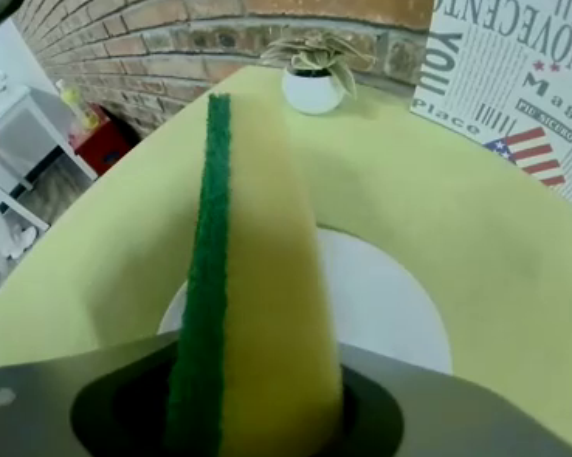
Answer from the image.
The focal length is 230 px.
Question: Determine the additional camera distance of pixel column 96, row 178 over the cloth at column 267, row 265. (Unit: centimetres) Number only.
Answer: 119.0

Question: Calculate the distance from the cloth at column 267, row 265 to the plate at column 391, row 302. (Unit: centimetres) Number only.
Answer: 8.1

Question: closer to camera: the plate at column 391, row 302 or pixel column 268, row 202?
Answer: pixel column 268, row 202

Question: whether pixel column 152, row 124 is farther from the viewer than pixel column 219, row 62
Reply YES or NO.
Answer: YES.

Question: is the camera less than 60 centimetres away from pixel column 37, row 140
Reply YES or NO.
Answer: NO.

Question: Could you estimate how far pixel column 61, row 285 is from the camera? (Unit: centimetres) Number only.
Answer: 13.7

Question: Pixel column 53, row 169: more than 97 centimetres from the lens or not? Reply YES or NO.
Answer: YES.

